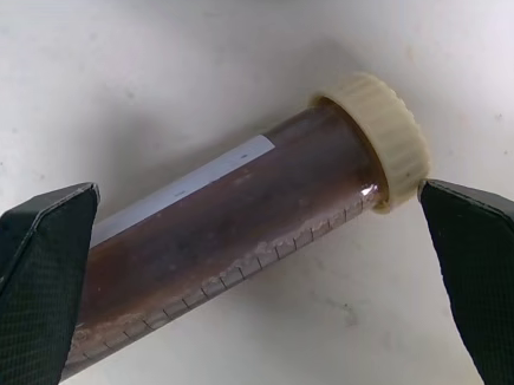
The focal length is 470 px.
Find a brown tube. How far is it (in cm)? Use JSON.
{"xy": [316, 174], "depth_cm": 10.3}
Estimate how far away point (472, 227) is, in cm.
8.0
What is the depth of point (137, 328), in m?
0.100
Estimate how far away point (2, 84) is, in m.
0.122
